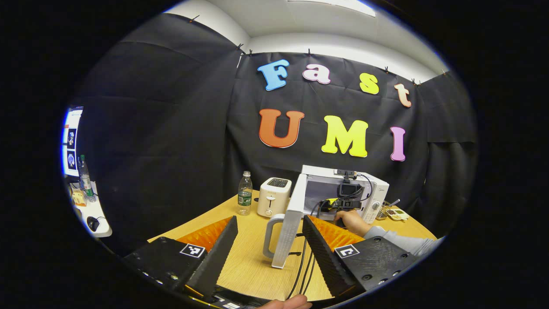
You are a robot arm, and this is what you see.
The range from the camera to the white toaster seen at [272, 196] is 51.9 cm.
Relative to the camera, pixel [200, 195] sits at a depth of 79.1 cm.
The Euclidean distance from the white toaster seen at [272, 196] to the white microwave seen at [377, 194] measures 43.6 cm.
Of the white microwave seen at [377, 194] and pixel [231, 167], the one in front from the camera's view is the white microwave seen at [377, 194].
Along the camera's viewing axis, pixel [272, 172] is 90.5 cm out.
